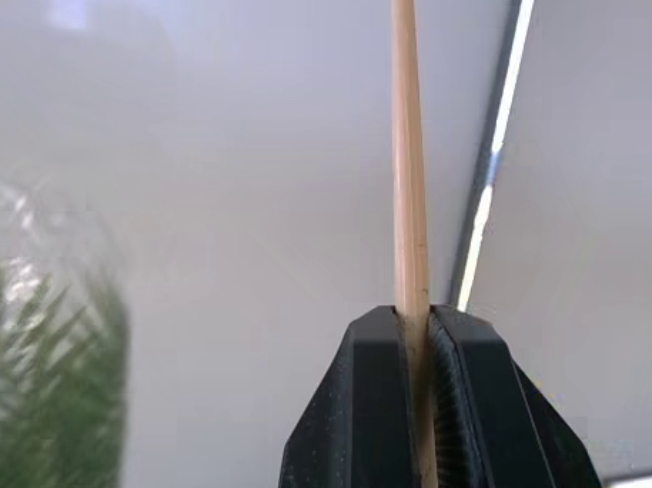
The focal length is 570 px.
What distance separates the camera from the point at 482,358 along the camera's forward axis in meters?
0.071

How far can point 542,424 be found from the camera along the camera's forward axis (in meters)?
0.065

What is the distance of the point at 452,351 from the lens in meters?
0.075

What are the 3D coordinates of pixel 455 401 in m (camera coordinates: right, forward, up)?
(0.016, 0.070, -0.020)

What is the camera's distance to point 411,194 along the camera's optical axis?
10.4 cm

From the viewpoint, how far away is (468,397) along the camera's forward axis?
66 mm

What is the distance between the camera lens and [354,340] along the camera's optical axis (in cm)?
7.7

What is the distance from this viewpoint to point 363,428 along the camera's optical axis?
0.063m

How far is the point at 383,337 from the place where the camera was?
0.255 ft

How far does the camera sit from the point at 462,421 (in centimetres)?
6.5
